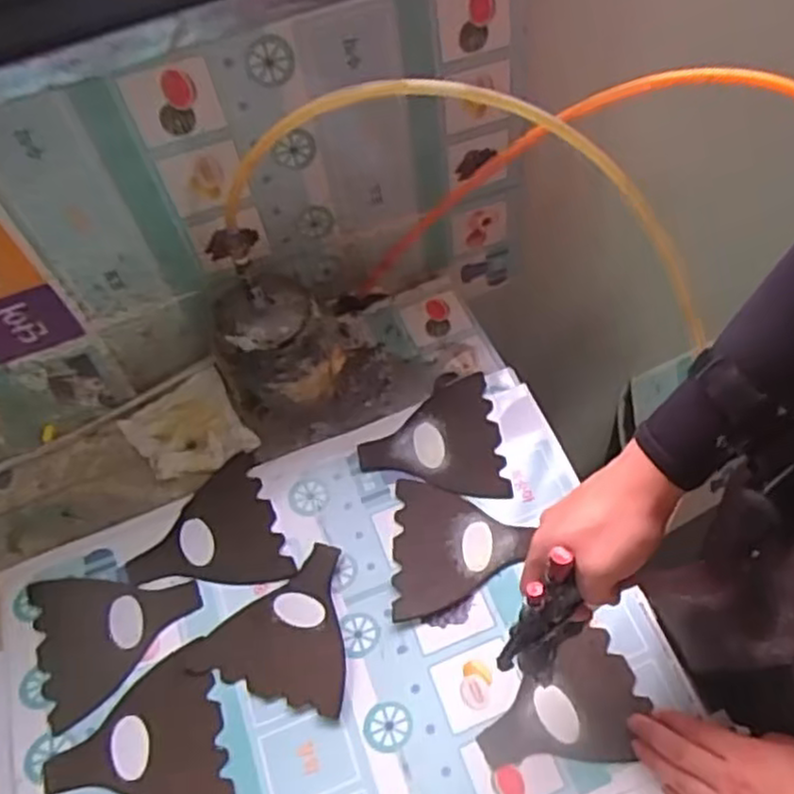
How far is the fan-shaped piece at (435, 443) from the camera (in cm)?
70.3
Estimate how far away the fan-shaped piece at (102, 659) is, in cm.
62.6
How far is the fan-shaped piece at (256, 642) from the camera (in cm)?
62.3
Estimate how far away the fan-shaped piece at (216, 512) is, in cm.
66.5
